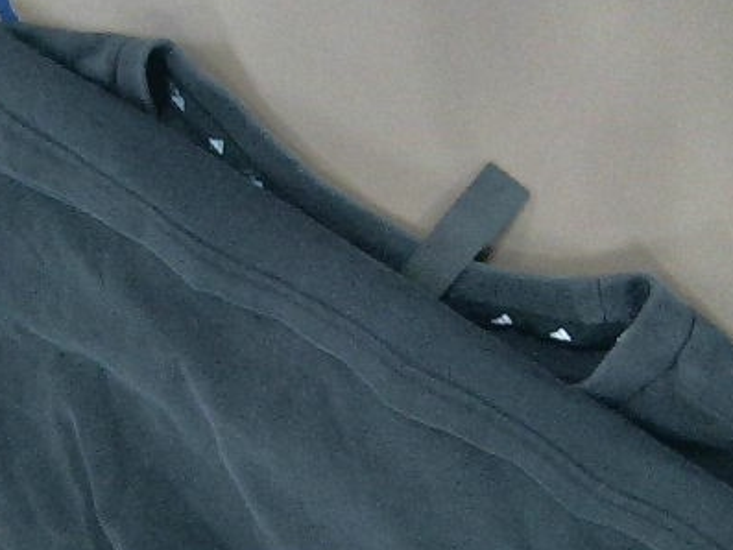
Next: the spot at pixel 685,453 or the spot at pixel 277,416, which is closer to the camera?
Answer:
The spot at pixel 685,453 is closest.
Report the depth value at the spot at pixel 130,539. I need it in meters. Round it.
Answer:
It's 0.37 m away.
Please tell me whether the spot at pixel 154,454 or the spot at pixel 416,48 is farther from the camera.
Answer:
The spot at pixel 154,454 is further away.
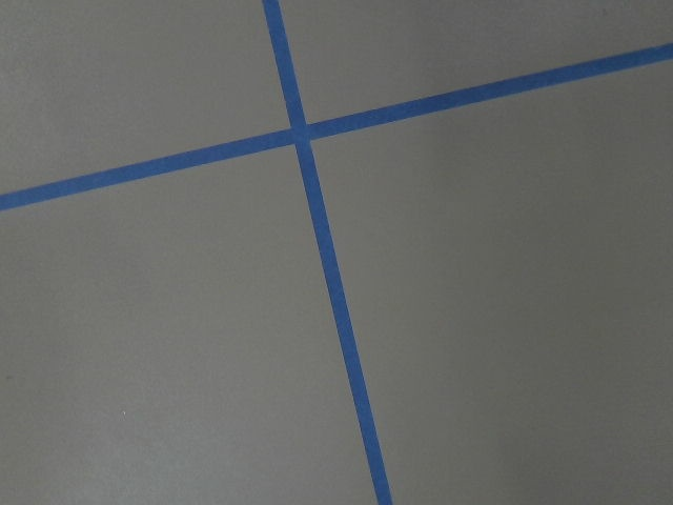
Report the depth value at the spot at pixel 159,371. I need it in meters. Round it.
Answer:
It's 0.32 m away.
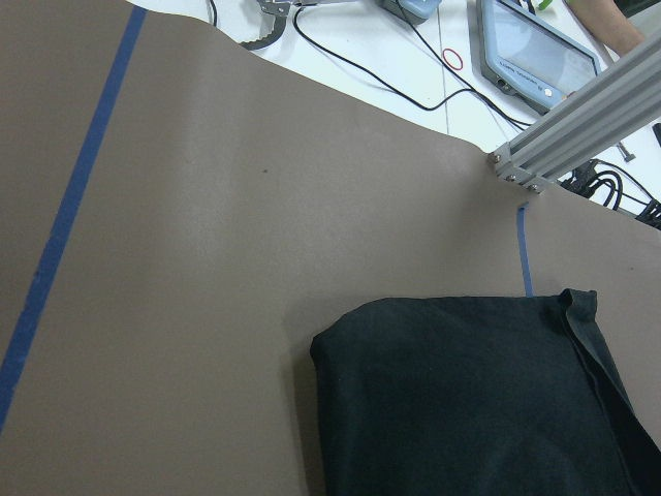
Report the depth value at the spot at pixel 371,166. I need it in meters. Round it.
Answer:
It's 0.43 m away.
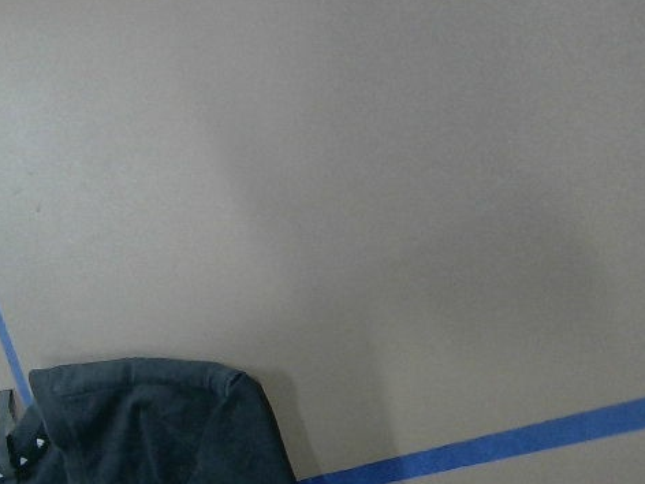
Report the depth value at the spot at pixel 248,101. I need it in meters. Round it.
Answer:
It's 0.27 m away.
